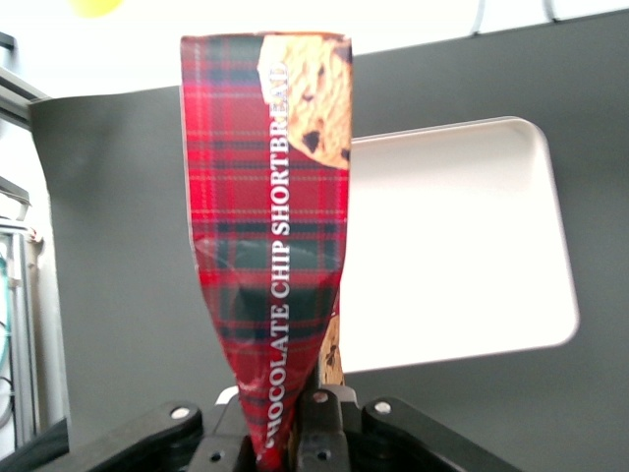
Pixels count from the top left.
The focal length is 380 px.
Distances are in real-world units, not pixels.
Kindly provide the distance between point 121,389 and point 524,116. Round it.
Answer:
about 62 centimetres
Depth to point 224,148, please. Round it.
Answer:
about 8 centimetres
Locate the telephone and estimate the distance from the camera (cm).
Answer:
no telephone in this image
